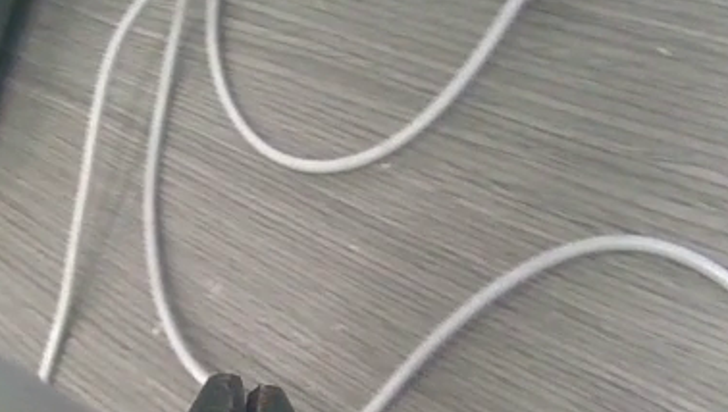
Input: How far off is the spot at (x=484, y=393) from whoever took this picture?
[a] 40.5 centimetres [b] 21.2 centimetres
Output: [b]
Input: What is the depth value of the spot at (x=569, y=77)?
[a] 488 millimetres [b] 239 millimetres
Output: [b]
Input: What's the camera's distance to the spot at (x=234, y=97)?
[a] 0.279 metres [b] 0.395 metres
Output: [a]
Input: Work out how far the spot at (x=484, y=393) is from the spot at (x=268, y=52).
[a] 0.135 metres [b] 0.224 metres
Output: [a]
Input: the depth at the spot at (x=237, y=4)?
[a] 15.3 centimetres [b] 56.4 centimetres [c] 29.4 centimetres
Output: [c]
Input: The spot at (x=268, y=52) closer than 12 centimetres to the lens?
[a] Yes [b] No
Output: [b]
